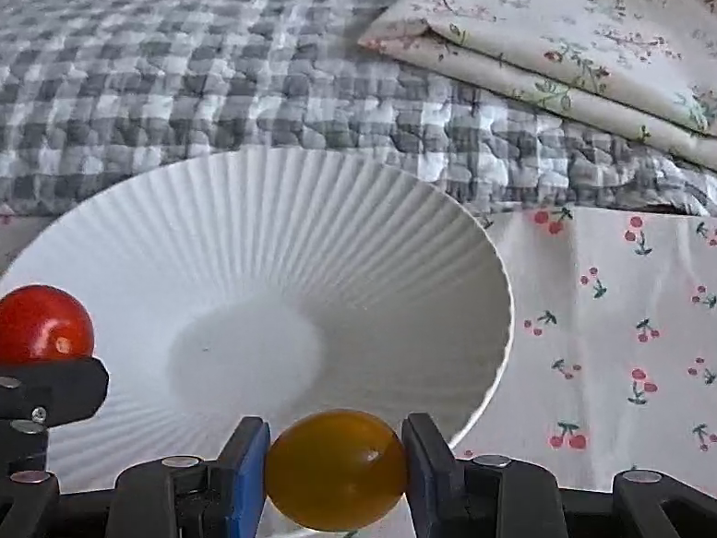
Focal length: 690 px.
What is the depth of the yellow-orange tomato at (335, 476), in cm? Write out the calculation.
Actual size ≈ 2.4 cm
Edge pixels: (335, 410), (335, 531)
Apparent size = 531 − 410 = 121 px
Distance = focal length × actual size ÷ apparent size = 690 × 2.4 ÷ 121 = 13.7 cm
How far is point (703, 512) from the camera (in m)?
0.07
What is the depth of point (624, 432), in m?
0.24
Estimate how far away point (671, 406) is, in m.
0.25
